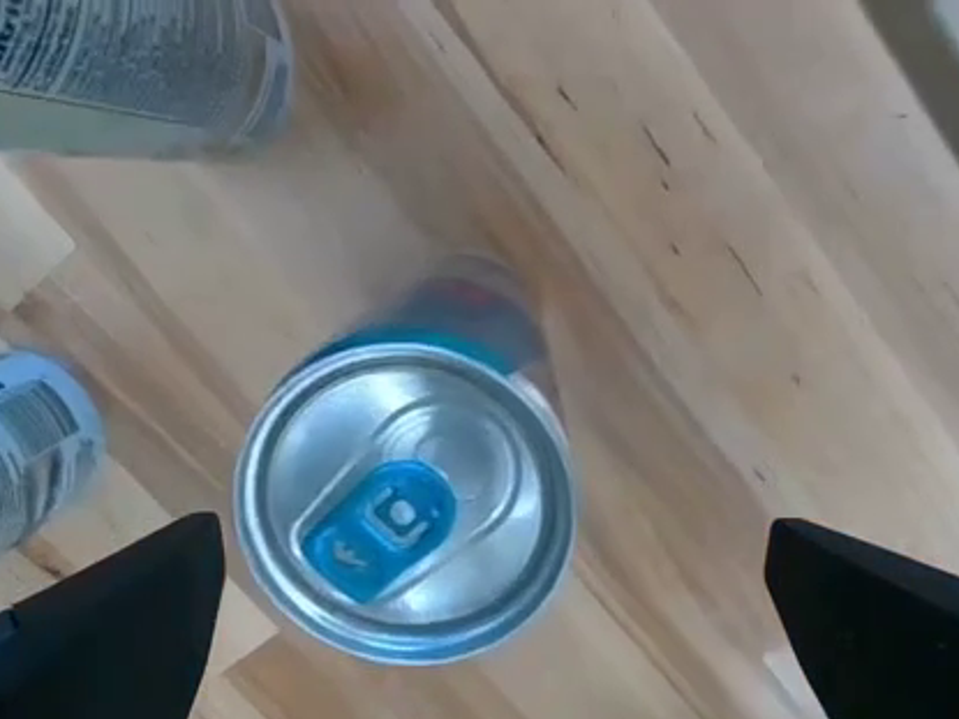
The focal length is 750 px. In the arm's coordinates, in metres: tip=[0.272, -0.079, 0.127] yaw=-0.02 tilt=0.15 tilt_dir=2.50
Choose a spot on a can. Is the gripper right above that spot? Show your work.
Can: pixel (403, 498)
Spot straight below the gripper: (517, 534)
Offset right in the picture ≈ -0.017 m
Offset up in the picture ≈ 0.006 m
Picture right, in the arm's axes = (cos(yaw), sin(yaw)) = (cos(-0.02), sin(-0.02)) = (1.000, -0.020)
Picture up, in the arm's axes = (-sin(yaw), cos(yaw)) = (0.020, 1.000)
Move = offset right * picture right + offset up * picture up = -0.017 * (1.000, -0.020) + 0.006 * (0.020, 1.000) = (-0.017, 0.006) m
Goal = tip + move = (0.272, -0.079) + (-0.017, 0.006) = (0.255, -0.073) m
Distance to move = sqrt((-0.017)^2 + 0.006^2) = 0.018 m
Lined up (within 0.02 m)? 0.018 < 0.02, so yes
